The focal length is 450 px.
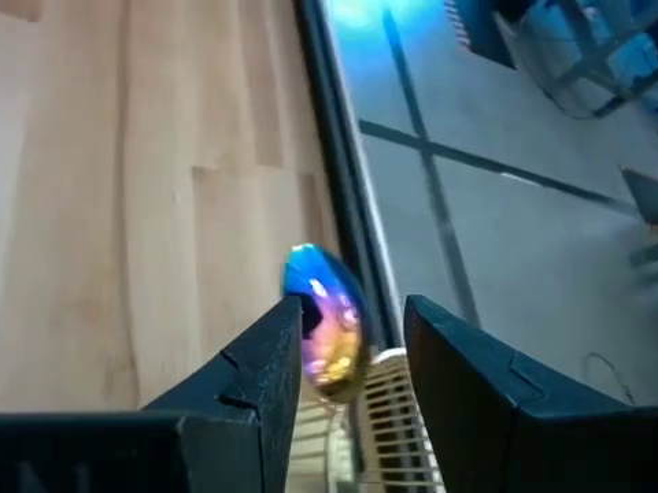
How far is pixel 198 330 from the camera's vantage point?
0.756 feet

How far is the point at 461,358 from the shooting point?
0.077m

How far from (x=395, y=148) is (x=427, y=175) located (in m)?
0.171

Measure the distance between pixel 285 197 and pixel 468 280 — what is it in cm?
148.2

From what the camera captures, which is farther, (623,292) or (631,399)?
(623,292)

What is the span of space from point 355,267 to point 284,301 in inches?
7.59

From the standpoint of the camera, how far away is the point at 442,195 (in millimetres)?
1813

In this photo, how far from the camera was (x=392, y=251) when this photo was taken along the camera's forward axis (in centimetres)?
153.4

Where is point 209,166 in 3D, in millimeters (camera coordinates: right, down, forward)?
(-75, -50, 277)

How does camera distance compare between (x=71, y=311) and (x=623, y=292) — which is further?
(x=623, y=292)

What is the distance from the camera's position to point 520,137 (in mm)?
2388

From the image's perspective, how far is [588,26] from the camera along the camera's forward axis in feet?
9.772

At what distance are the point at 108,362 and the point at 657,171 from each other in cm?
391.3

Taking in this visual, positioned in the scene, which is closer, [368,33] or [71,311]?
[71,311]

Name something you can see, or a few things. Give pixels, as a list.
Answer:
- iridescent spoon [324, 325]

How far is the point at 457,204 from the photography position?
1838 millimetres

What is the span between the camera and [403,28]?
2.308 metres

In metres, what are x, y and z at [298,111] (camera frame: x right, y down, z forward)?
(-0.024, -0.103, 0.340)
